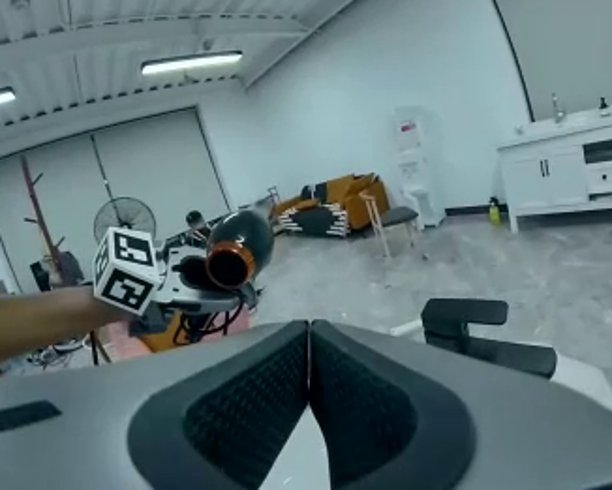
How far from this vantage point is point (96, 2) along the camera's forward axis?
1439 mm

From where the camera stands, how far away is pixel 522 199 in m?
1.962

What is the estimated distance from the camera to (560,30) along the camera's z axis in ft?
4.811

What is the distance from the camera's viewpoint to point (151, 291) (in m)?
0.333

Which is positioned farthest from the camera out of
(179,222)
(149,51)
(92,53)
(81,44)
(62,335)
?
(179,222)

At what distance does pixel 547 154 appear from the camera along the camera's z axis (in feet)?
5.467

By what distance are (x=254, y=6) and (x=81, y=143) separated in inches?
124.06

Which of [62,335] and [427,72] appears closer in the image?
[62,335]

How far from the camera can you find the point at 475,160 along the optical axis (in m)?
2.527

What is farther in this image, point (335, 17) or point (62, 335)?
point (335, 17)

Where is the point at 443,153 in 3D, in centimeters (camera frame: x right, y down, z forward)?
(148.3, -94.3, 273.5)

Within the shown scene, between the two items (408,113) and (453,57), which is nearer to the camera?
(453,57)

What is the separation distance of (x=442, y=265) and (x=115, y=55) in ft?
12.806

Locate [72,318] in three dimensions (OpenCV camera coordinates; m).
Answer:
(-0.307, 0.110, 0.323)

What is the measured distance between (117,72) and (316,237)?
3429mm

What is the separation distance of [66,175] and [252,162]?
2.998 metres

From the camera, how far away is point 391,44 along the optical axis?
2519mm

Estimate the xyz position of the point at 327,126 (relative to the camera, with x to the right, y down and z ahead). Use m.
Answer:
(0.299, -1.632, 3.697)

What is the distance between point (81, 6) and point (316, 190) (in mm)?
3716

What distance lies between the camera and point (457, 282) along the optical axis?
1.897 m

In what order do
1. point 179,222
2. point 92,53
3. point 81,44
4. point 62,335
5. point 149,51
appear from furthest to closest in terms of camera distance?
point 179,222 > point 149,51 > point 92,53 > point 81,44 > point 62,335

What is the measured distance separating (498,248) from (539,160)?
766 millimetres

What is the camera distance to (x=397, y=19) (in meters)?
2.331
